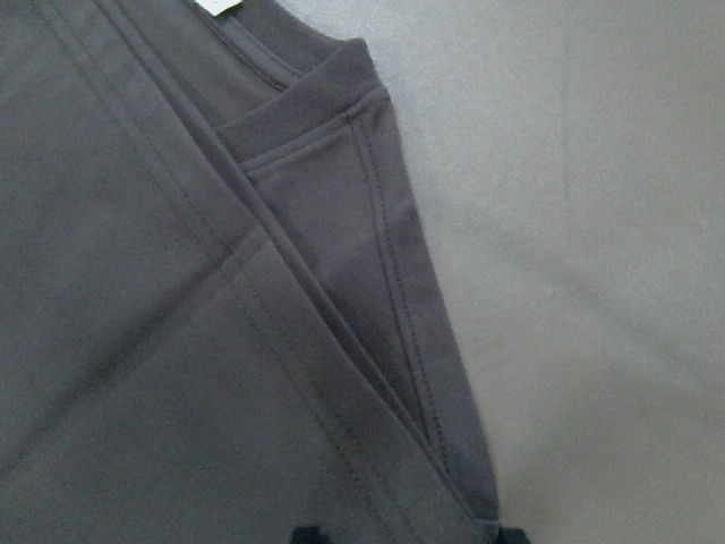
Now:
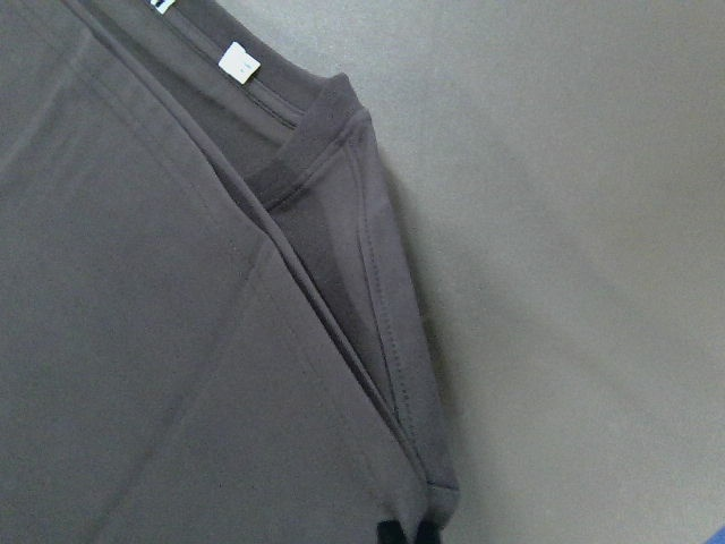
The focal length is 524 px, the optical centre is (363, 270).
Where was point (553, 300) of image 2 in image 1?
out of view
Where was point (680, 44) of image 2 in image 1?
out of view
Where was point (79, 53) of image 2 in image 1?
out of view
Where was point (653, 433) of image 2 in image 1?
out of view
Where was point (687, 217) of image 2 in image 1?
out of view
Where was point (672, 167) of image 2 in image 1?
out of view
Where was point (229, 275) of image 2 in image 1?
[299, 204]
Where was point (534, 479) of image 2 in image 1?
out of view
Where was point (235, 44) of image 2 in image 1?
out of view
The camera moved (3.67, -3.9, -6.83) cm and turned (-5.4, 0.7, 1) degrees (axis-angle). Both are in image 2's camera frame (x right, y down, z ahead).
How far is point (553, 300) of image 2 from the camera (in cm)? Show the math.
Match in image 1: out of view, so can't triangulate
Depth: about 21.5 cm
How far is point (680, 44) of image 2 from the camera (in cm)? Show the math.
Match in image 1: out of view, so can't triangulate
Depth: about 21.1 cm
